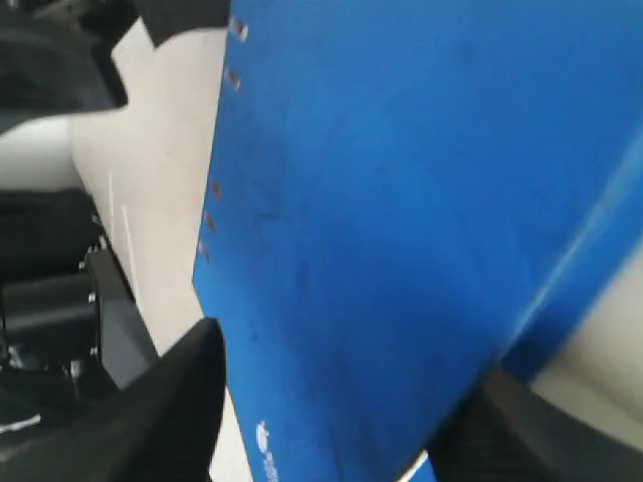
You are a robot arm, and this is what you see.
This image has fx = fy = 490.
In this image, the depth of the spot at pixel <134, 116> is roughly 431 mm.
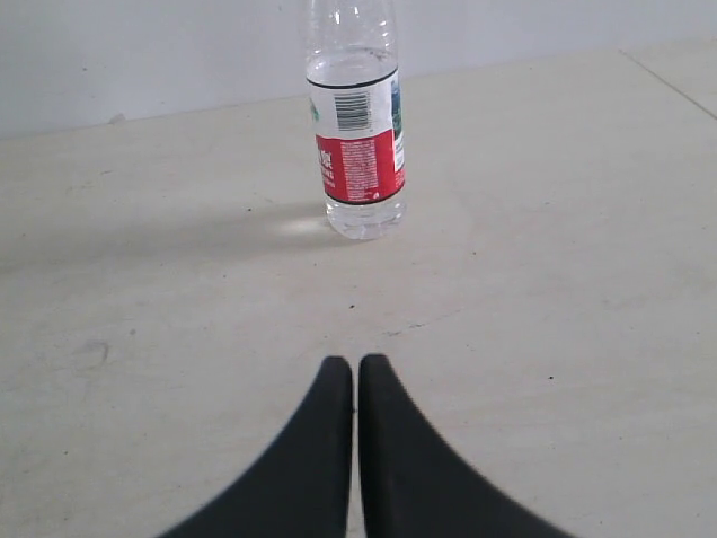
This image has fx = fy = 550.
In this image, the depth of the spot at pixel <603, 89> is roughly 589 mm.
